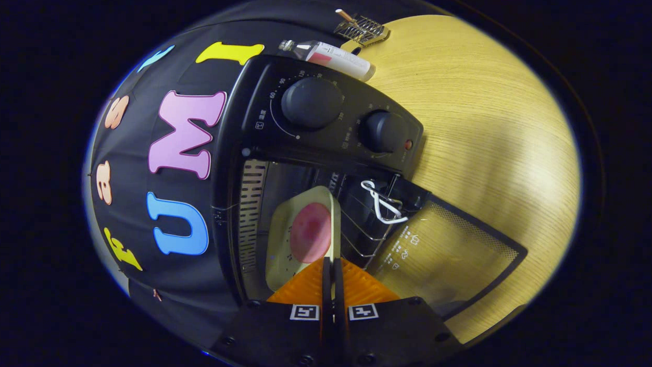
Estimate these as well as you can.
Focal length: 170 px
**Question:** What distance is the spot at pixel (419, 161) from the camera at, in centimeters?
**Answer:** ~18.1 centimetres.

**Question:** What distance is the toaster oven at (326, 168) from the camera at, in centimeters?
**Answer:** ~12.0 centimetres.

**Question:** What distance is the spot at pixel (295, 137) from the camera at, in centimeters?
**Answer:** ~10.2 centimetres.

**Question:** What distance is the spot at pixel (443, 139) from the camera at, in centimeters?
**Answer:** ~15.2 centimetres.

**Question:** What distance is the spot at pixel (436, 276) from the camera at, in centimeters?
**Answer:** ~12.7 centimetres.

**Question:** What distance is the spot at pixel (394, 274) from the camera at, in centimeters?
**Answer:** ~17.7 centimetres.

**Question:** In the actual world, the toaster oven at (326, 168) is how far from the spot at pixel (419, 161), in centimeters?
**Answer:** ~12.8 centimetres.

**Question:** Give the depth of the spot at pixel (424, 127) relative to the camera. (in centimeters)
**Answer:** ~17.6 centimetres.

